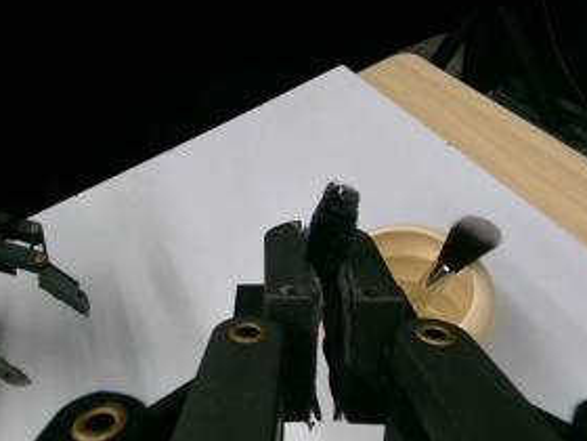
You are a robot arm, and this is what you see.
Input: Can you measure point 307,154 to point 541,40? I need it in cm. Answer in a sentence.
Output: The straight-line distance between point 307,154 and point 541,40 is 116.3 cm.
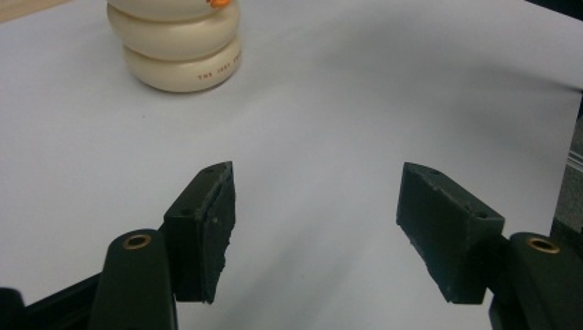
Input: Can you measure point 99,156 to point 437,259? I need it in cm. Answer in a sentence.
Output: The straight-line distance between point 99,156 and point 437,259 is 22.7 cm.
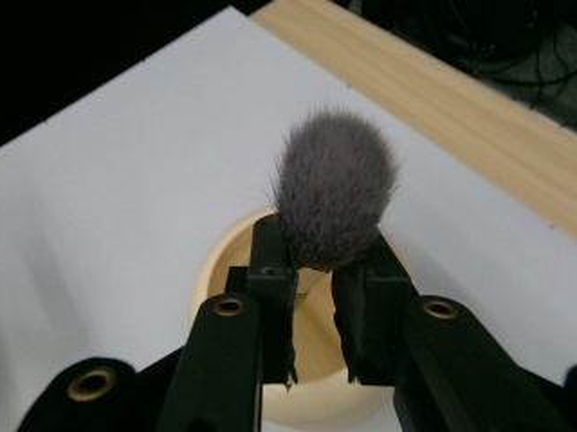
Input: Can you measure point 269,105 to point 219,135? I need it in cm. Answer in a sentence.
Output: The straight-line distance between point 269,105 and point 219,135 is 5.5 cm.
